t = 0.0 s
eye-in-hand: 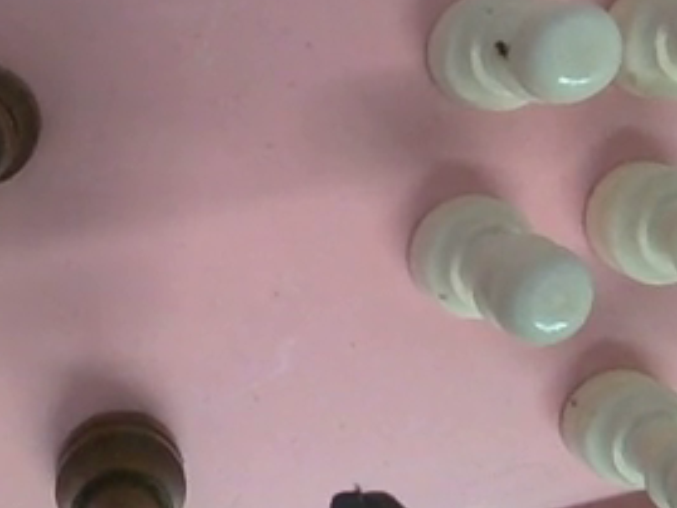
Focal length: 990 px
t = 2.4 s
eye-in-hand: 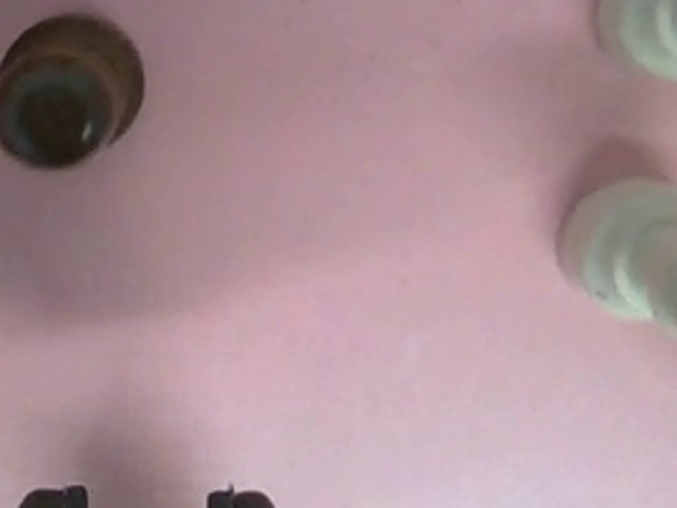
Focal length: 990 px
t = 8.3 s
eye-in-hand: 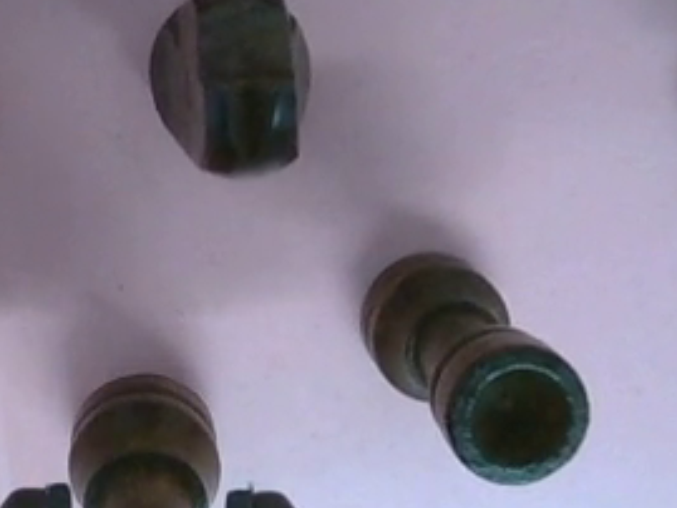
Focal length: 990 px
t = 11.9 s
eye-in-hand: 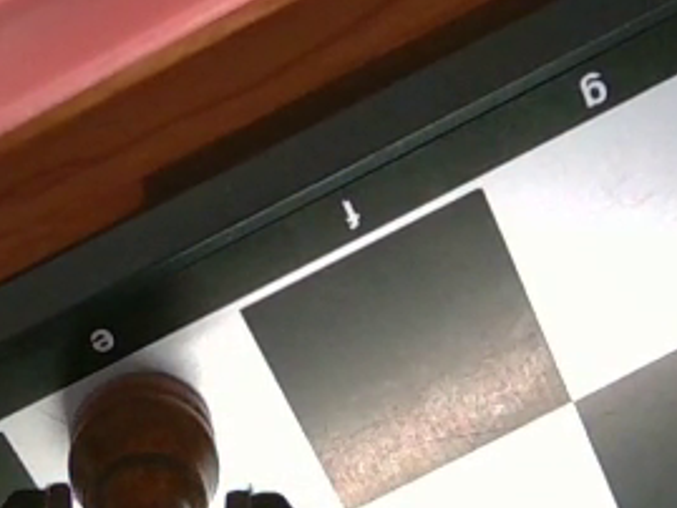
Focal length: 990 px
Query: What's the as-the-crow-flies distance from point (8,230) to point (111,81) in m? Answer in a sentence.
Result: Measured point to point, point (8,230) and point (111,81) are 0.023 m apart.
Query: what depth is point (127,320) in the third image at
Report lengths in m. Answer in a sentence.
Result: Measured from the camera, point (127,320) in the third image is 0.118 m away.
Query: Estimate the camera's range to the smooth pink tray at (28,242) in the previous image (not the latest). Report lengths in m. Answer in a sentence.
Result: From where the picture was taken, the smooth pink tray at (28,242) in the previous image (not the latest) is about 0.114 m away.
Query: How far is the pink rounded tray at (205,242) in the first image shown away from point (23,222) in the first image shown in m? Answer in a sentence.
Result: Between the pink rounded tray at (205,242) in the first image shown and point (23,222) in the first image shown, the distance is 0.024 m.
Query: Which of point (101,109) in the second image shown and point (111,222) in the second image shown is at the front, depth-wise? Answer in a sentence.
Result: Of point (101,109) in the second image shown and point (111,222) in the second image shown, the lower depth value goes to point (101,109) in the second image shown.
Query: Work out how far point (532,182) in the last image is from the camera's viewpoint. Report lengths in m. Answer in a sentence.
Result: The camera sees point (532,182) in the last image at a depth of 0.121 m.
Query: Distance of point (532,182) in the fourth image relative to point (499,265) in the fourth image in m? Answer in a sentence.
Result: Point (499,265) in the fourth image and point (532,182) in the fourth image are 0.011 m apart.
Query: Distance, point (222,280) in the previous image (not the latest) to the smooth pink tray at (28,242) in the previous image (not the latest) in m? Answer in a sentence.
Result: The direct distance between point (222,280) in the previous image (not the latest) and the smooth pink tray at (28,242) in the previous image (not the latest) works out to 0.024 m.
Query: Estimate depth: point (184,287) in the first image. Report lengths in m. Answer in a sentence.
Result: From where the picture was taken, point (184,287) in the first image is about 0.132 m away.
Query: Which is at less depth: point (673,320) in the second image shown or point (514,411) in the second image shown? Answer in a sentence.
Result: Between point (673,320) in the second image shown and point (514,411) in the second image shown, the one closer to the camera is point (673,320) in the second image shown.
